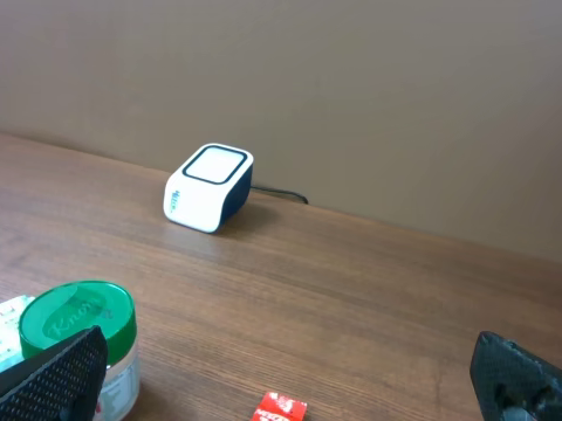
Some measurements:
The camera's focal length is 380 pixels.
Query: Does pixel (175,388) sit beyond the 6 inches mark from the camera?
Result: Yes
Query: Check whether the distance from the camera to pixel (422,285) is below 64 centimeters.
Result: Yes
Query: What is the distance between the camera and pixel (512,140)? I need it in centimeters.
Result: ~52.8 centimeters
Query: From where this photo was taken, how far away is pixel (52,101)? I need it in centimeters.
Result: ~71.9 centimeters
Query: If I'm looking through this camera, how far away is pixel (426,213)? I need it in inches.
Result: ~23.9 inches
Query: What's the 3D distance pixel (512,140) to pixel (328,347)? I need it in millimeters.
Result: ~403 millimeters
